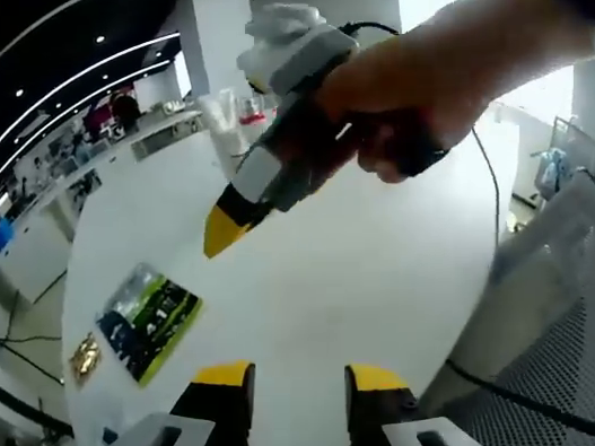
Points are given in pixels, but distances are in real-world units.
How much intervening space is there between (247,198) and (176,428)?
4.94 inches

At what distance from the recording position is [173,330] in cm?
20.8

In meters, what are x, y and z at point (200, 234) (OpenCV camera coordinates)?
(-0.144, 0.014, 0.334)

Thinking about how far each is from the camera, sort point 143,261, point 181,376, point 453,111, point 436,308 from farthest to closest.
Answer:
point 143,261 > point 436,308 > point 181,376 > point 453,111

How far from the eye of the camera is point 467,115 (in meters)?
0.10

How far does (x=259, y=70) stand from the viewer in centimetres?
12.9

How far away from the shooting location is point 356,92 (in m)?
0.11

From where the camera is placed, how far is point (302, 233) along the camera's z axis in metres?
0.30

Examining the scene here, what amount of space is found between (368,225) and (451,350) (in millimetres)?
183

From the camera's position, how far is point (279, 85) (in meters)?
0.13

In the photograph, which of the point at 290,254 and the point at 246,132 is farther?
the point at 246,132

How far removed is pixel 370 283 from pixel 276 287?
97 mm

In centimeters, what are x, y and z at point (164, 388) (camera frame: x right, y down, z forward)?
(-12.6, 14.7, 15.5)

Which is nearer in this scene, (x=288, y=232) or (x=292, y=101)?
(x=292, y=101)

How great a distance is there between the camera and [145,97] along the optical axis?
466.9cm

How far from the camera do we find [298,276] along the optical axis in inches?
9.71

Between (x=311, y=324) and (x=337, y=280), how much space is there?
0.06m

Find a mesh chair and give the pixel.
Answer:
(572, 347)
